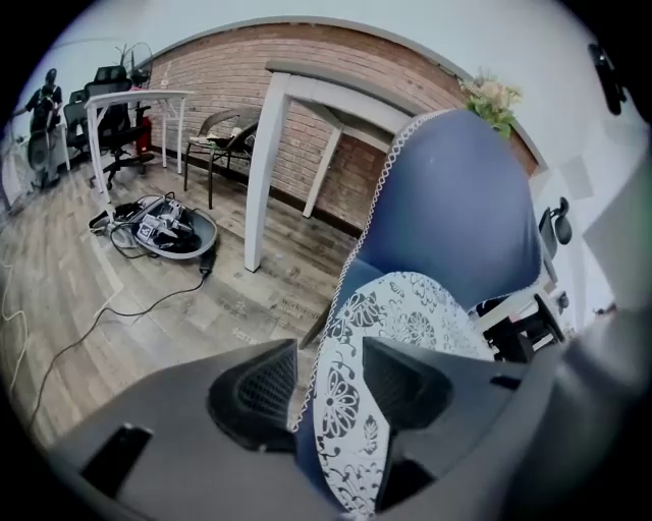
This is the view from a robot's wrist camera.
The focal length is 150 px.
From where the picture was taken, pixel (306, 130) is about 84.8 cm away.
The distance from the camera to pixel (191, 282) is 68.6 cm.
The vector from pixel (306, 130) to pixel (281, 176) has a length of 41.4 cm.
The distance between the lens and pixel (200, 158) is 113.7 cm.
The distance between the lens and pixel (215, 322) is 64.4 cm.
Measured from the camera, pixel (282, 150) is 98.4 cm away.
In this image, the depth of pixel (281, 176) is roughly 113.6 cm.
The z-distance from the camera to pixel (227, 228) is 97.5 cm.
